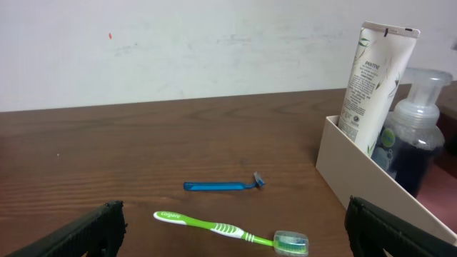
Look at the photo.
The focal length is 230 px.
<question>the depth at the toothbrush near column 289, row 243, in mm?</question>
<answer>The estimated depth of the toothbrush near column 289, row 243 from the camera is 247 mm.</answer>
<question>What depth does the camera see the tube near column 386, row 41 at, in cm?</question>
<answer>Looking through the camera, the tube near column 386, row 41 is about 23.5 cm away.</answer>
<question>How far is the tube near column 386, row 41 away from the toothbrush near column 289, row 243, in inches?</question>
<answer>The segment joining the tube near column 386, row 41 and the toothbrush near column 289, row 243 has a length of 9.2 in.</answer>
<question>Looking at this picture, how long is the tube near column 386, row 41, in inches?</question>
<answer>End to end, the tube near column 386, row 41 spans about 5.1 in.</answer>
